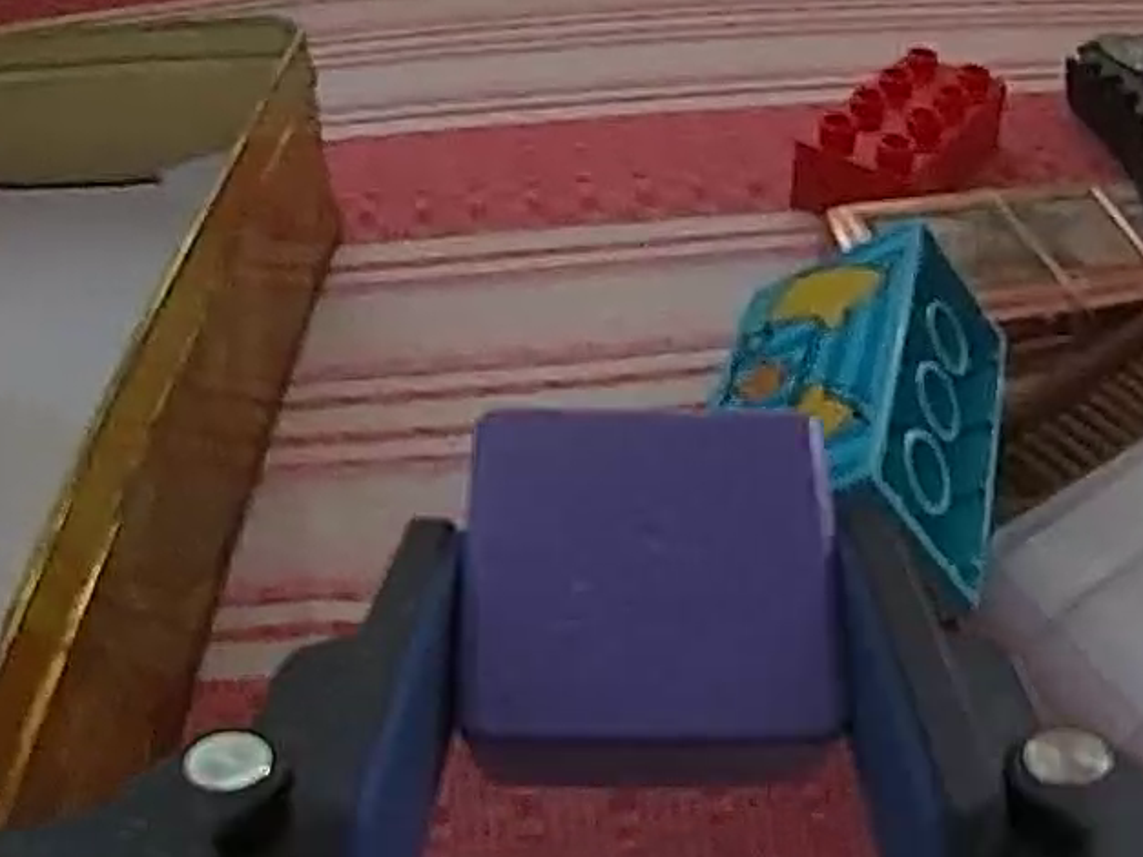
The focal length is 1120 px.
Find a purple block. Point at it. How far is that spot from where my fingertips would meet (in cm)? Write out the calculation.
Where the fingertips would meet: at (644, 556), depth ~ 13.1 cm
Purple block: at (653, 611), depth ~ 10.6 cm
Forward = object depth - fingertip depth = 10.6 - 13.1 = -2.5 cm
Right of the fingertips ~ 0.1 cm
Down from the fingertips ~ -0.1 cm
Distance = sqrt(forward**2 + right**2 + down**2) = sqrt((-2.5)**2 + 0.1**2 + (-0.1)**2) = 2.5 cm
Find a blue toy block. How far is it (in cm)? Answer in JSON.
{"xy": [875, 340], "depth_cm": 16.6}
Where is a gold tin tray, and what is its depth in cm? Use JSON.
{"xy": [106, 628], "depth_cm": 13.5}
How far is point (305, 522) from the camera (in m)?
0.195
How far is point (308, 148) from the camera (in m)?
0.241
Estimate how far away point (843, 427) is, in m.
0.154
